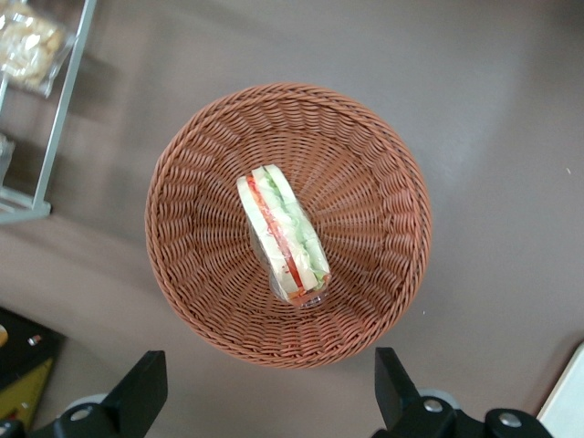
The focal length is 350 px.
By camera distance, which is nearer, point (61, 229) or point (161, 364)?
point (161, 364)

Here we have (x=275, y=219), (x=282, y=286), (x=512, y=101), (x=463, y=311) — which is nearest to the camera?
(x=282, y=286)

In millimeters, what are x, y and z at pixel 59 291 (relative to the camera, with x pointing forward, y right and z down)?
(448, -299, 86)

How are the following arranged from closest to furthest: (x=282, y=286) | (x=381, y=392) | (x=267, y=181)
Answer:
(x=381, y=392), (x=282, y=286), (x=267, y=181)

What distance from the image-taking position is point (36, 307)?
0.453 meters

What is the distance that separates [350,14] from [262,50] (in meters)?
0.104

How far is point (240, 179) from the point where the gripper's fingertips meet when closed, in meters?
0.236

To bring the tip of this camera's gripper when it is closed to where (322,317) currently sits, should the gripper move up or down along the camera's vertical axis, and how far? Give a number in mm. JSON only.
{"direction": "down", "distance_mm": 56}

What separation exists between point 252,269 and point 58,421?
31.3 centimetres

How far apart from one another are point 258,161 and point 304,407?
0.308 metres

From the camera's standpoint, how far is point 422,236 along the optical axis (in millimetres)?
352

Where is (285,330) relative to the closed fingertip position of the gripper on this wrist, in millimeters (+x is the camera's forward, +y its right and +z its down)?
(245, 1, 71)

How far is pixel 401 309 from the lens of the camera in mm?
362

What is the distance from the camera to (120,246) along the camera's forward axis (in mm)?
434

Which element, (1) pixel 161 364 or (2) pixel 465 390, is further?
(2) pixel 465 390

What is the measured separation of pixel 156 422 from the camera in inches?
18.09

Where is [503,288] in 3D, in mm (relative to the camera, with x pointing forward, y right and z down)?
(406, 241, 75)

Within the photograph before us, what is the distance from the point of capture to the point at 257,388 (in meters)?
0.443

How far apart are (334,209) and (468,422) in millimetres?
305

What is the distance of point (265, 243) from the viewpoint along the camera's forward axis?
32.0cm

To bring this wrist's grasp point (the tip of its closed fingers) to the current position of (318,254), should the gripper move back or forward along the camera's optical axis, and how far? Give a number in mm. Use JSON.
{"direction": "forward", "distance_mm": 142}

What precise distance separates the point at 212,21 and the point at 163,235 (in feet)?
0.802

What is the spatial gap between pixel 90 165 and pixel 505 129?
479 mm

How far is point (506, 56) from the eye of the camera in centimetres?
37.6

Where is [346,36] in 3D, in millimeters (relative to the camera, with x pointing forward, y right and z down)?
(385, 56, -206)

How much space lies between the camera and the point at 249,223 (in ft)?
1.140

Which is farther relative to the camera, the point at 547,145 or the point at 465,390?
the point at 465,390
